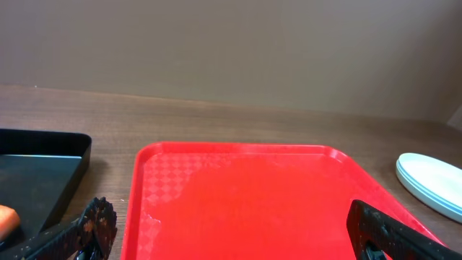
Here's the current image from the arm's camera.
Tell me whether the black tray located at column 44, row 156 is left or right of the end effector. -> left
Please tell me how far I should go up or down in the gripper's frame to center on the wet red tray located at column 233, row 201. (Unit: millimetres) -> down 164 millimetres
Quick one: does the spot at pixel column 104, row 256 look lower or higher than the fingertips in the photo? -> lower
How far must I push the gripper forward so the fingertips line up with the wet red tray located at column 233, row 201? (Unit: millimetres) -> 184 millimetres
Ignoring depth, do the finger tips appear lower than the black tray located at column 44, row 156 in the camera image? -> yes
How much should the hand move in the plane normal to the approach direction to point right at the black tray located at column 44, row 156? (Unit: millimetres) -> left 272 millimetres, down 110 millimetres
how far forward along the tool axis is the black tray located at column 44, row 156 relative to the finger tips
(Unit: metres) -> 0.215 metres
